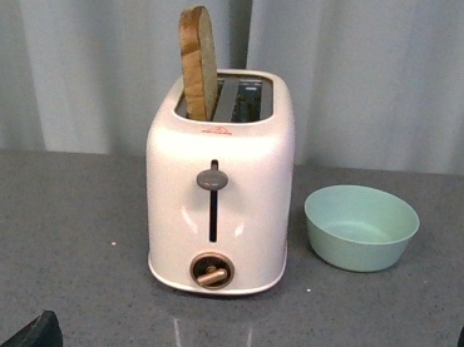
The estimated width of the green bowl is 11.5 cm.
Of the white toaster and the green bowl, the lower depth value goes to the white toaster.
